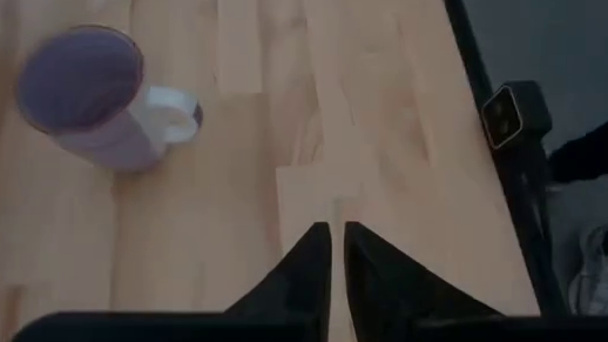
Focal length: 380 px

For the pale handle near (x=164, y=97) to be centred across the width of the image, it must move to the right.
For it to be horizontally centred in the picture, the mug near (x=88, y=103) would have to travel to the right.
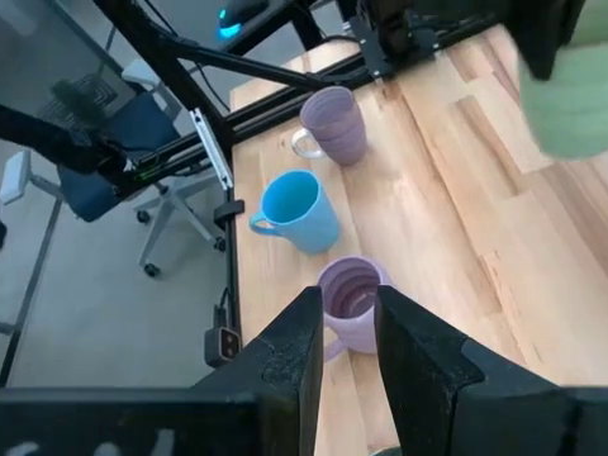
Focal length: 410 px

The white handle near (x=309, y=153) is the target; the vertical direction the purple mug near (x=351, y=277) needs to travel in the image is up.
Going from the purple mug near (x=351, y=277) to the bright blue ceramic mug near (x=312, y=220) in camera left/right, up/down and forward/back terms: 4.6 centimetres left, 6.9 centimetres up and 5.5 centimetres forward.
